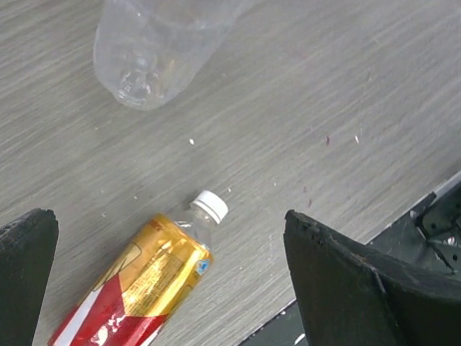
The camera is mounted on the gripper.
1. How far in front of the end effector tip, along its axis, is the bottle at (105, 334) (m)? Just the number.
0.013
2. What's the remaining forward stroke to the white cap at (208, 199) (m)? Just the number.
0.121
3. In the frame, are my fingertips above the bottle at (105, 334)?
yes
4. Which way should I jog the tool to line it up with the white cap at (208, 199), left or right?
right
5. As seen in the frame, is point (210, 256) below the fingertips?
yes
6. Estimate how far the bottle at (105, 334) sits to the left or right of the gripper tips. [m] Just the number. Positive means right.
-0.052
